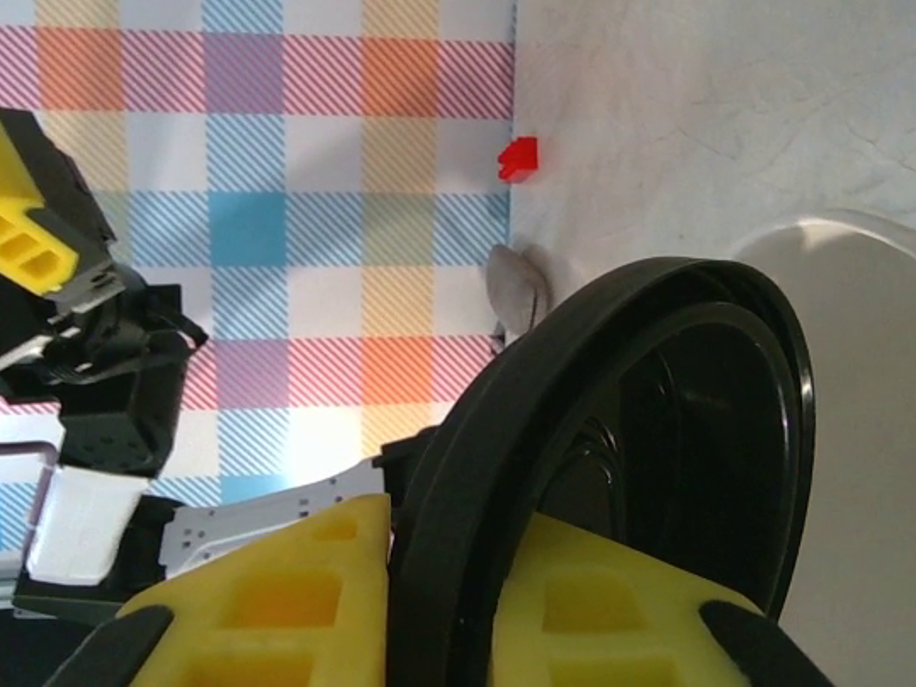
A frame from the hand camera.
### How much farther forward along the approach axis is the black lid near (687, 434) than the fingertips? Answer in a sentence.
To be level with the black lid near (687, 434), the gripper must still advance 5.2 cm.

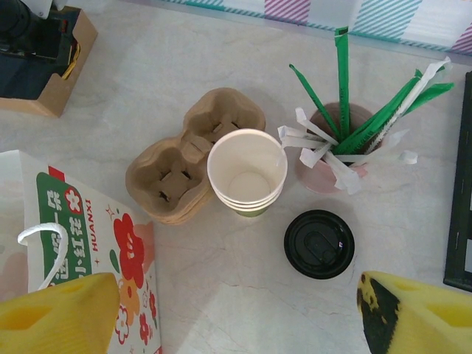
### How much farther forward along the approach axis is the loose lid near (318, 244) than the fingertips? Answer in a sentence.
To be level with the loose lid near (318, 244), the gripper must still advance 25.0 cm.

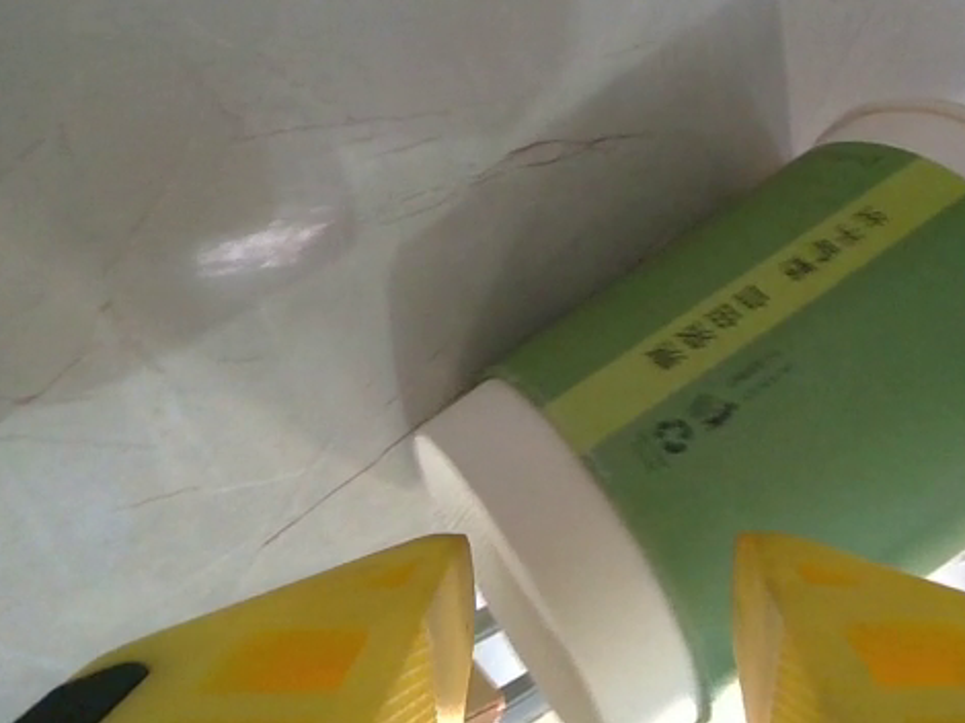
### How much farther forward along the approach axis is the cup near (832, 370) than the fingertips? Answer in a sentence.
To be level with the cup near (832, 370), the gripper must still advance 3.4 cm.

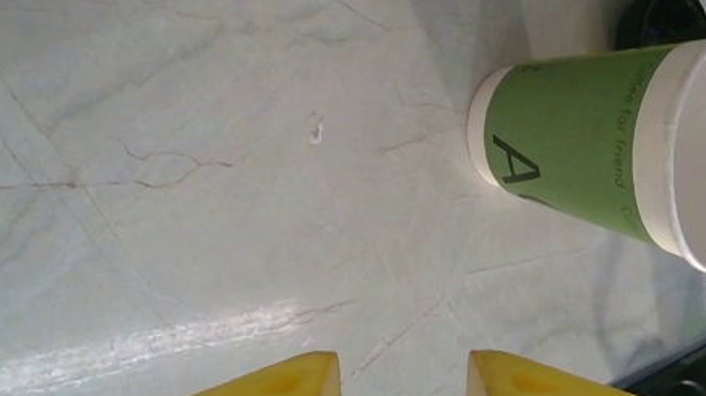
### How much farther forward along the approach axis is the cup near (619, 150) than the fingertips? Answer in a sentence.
To be level with the cup near (619, 150), the gripper must still advance 14.1 cm.

